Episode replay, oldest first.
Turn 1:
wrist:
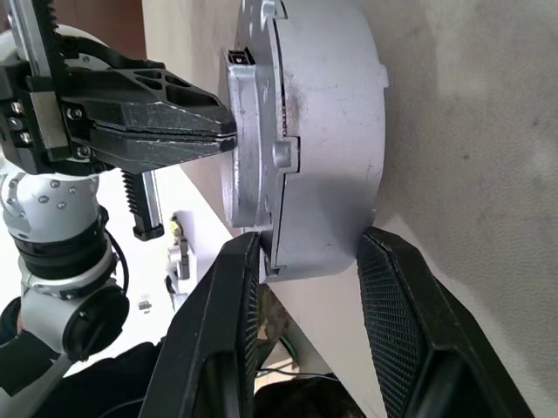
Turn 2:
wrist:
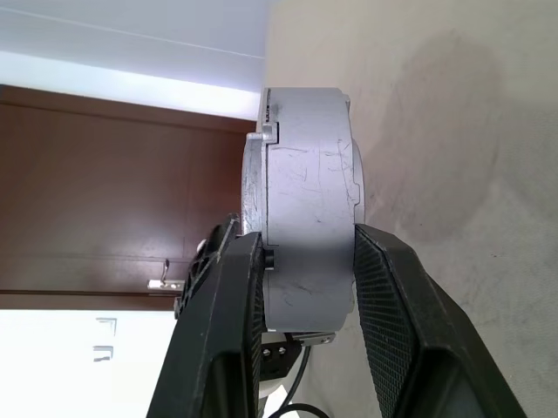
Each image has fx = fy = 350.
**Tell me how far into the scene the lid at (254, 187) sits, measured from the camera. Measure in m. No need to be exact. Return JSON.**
{"estimate_m": 0.10}

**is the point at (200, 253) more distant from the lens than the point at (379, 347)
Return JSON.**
{"estimate": true}

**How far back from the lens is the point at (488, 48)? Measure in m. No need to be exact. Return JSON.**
{"estimate_m": 0.14}

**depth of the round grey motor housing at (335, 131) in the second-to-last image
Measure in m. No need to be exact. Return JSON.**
{"estimate_m": 0.08}

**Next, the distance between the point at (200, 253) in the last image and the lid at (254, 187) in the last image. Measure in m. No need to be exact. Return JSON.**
{"estimate_m": 0.08}

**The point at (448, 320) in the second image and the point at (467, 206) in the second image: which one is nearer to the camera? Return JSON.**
{"estimate": "point at (448, 320) in the second image"}

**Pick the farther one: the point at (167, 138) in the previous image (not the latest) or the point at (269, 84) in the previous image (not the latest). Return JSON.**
{"estimate": "point at (167, 138) in the previous image (not the latest)"}

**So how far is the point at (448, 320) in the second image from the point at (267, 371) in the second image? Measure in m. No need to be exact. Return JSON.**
{"estimate_m": 0.18}

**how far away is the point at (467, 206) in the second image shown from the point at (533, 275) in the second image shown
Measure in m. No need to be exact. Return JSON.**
{"estimate_m": 0.04}

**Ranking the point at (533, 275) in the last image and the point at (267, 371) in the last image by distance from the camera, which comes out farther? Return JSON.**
{"estimate": "point at (267, 371) in the last image"}

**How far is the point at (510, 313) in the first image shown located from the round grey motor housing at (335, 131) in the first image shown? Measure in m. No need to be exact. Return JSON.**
{"estimate_m": 0.07}

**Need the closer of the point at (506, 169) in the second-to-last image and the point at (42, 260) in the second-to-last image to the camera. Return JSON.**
{"estimate": "point at (506, 169) in the second-to-last image"}

